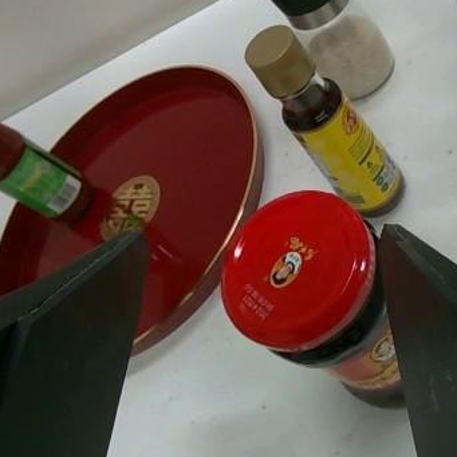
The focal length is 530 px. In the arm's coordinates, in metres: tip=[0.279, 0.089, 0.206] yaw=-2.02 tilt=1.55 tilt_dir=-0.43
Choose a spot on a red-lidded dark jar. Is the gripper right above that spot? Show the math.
Red-lidded dark jar: pixel (302, 292)
Where the gripper would land: (345, 311)
Gap right in the picture ~ -0.016 m
Gap up in the picture ~ 0.009 m
Picture right, in the arm's axes = (cos(yaw), sin(yaw)) = (cos(-2.02), sin(-2.02)) = (-0.434, -0.901)
Picture up, in the arm's axes = (-sin(yaw), cos(yaw)) = (0.901, -0.434)
Move = gap right * picture right + gap up * picture up = -0.016 * (-0.434, -0.901) + 0.009 * (0.901, -0.434) = (0.015, 0.011) m
Goal = tip + move = (0.279, 0.089) + (0.015, 0.011) = (0.294, 0.100) m
Distance to move = sqrt(0.015**2 + 0.011**2) = 0.019 m
Lined up (within 0.02 m)? 0.019 < 0.02, so yes
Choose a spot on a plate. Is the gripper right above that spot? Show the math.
Plate: pixel (168, 152)
Where the gripper would land: (345, 311)
Gap right in the picture ~ -0.216 m
Gap up in the picture ~ 0.252 m
Picture right, in the arm's axes = (cos(yaw), sin(yaw)) = (cos(-2.02), sin(-2.02)) = (-0.434, -0.901)
Picture up, in the arm's axes = (-sin(yaw), cos(yaw)) = (0.901, -0.434)
Move = gap right * picture right + gap up * picture up = -0.216 * (-0.434, -0.901) + 0.252 * (0.901, -0.434) = (0.321, 0.085) m
Goal = tip + move = (0.279, 0.089) + (0.321, 0.085) = (0.600, 0.174) m
Distance to move = sqrt(0.321**2 + 0.085**2) = 0.332 m
Lined up (within 0.02 m)? 0.332 >= 0.02, so no
